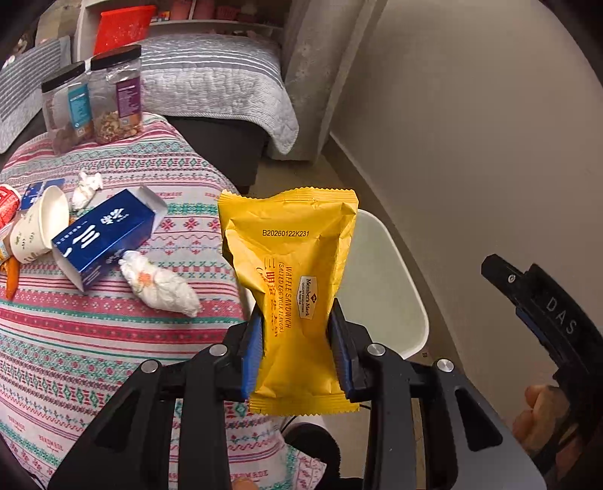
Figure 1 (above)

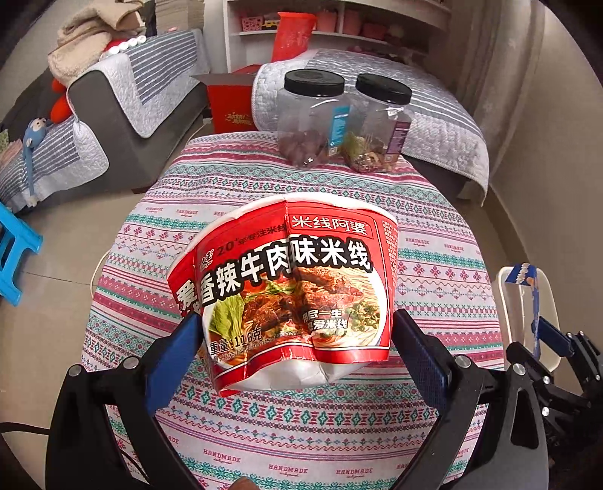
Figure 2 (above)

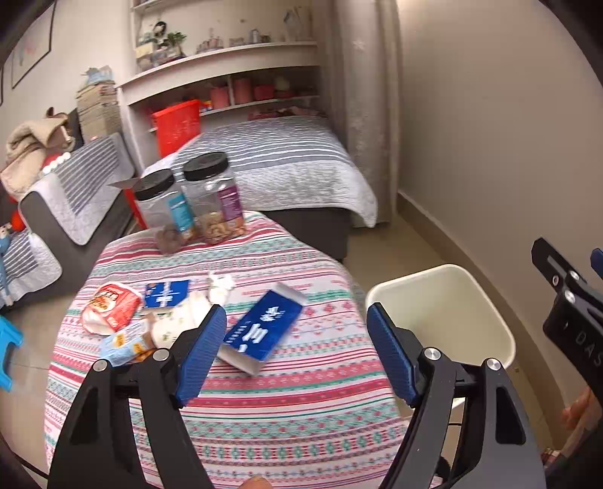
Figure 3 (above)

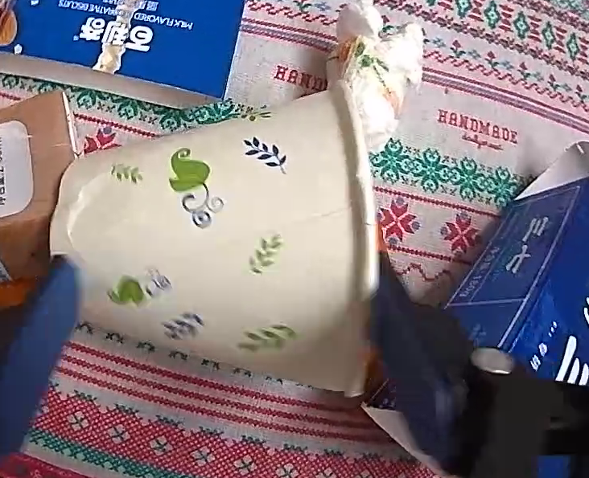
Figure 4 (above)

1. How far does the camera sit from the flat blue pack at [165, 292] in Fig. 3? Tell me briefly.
Depth: 34.3 cm.
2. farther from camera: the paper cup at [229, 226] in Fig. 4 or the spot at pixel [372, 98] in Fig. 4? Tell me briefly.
I think the spot at pixel [372, 98] in Fig. 4.
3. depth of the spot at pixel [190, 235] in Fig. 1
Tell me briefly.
The camera is 23.7 cm from the spot at pixel [190, 235] in Fig. 1.
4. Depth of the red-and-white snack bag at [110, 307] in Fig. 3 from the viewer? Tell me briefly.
It's about 28.6 cm away.
